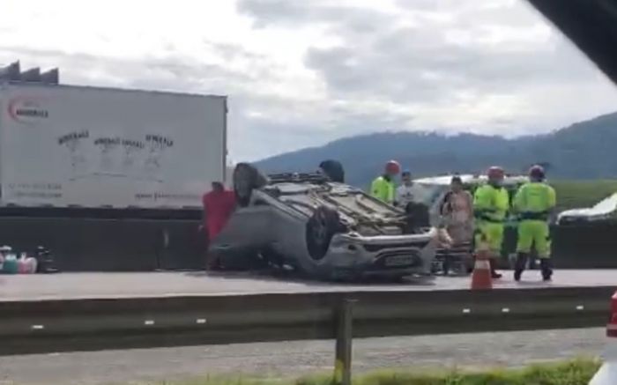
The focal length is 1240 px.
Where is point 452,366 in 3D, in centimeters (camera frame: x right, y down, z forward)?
(102, 122, 877)

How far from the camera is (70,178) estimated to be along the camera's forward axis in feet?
97.6

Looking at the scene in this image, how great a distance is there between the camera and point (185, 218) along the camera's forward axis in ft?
99.0

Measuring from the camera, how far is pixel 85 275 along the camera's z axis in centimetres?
1938

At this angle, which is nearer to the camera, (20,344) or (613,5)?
(613,5)

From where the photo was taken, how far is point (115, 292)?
14422 mm

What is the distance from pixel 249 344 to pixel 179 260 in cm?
1380

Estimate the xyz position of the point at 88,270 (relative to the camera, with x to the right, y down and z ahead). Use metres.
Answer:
(-3.83, 1.37, 21.66)

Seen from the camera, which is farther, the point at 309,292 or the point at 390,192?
the point at 390,192

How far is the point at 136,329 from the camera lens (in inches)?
290

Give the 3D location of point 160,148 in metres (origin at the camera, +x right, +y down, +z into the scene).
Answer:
(-3.72, -1.11, 31.36)

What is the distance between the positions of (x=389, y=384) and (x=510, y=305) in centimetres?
146

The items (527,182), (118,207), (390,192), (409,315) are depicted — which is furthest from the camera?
(118,207)

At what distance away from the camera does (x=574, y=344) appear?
1058cm

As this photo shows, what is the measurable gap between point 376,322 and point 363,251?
8.30 m

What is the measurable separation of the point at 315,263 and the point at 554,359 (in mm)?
7886

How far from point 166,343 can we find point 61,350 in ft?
2.15

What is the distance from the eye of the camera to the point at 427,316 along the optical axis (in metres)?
8.41

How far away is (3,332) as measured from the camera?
6.95 meters

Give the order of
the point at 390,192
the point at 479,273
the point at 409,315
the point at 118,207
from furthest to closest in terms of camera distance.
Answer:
the point at 118,207 > the point at 390,192 > the point at 479,273 > the point at 409,315

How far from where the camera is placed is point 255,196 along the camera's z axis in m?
18.5

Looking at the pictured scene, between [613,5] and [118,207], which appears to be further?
[118,207]

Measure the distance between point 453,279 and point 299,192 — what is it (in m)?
2.58
